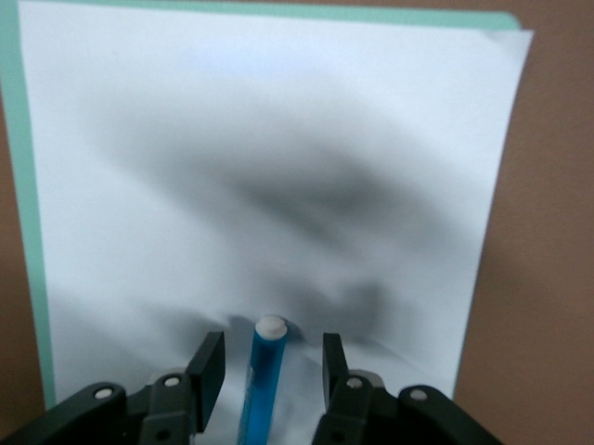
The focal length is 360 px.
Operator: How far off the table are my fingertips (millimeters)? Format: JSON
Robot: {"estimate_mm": 18}
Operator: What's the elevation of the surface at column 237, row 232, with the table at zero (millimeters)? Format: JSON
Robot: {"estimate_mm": 0}
